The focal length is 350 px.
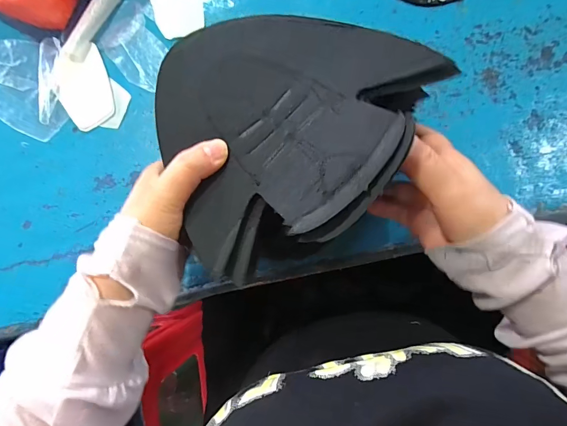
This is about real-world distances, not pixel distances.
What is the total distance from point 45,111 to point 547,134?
0.511 m

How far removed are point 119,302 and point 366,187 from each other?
0.171 meters

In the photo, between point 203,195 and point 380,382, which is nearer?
point 380,382

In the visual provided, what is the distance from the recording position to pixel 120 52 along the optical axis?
383 mm

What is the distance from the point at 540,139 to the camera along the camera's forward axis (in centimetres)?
33.9

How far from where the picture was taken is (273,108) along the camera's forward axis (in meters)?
0.249

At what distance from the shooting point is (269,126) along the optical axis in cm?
24.6

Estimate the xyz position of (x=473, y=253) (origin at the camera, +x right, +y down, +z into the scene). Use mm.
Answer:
(121, 26, 226)

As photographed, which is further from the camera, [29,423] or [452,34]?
[452,34]

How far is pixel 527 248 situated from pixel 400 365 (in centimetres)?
10.4

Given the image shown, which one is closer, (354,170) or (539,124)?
(354,170)

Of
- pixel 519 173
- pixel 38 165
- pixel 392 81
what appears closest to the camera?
pixel 392 81

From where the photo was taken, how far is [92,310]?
0.710ft

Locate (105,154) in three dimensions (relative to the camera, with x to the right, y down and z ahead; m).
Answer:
(-0.191, -0.062, 0.371)

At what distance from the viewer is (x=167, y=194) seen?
0.741 feet

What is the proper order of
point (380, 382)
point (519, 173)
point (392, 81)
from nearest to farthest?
point (380, 382)
point (392, 81)
point (519, 173)

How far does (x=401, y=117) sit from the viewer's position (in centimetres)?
20.0

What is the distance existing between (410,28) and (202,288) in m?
0.339

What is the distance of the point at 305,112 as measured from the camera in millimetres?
242

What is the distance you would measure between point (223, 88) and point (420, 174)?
150mm

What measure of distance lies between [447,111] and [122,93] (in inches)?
13.30

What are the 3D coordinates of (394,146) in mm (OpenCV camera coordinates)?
(62, -37, 197)

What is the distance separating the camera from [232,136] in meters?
0.248
